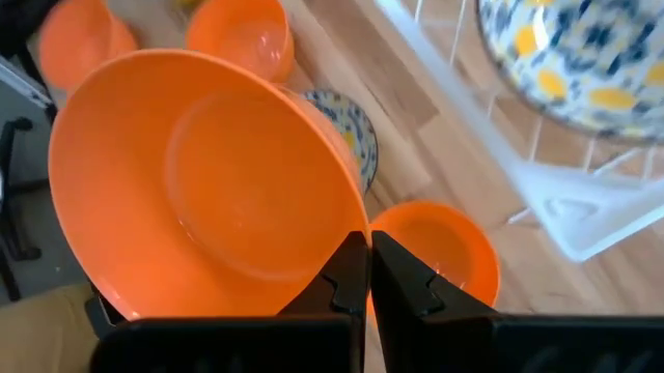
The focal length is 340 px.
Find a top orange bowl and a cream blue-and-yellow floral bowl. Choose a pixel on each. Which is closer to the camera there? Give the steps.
Top orange bowl: pixel (209, 198), depth ~ 15.9 cm
Cream blue-and-yellow floral bowl: pixel (344, 113), depth ~ 31.6 cm
Compare the depths: 15.9 < 31.6
Answer: top orange bowl
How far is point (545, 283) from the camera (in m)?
0.29
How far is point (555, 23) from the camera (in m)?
0.16
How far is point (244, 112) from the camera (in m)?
0.14
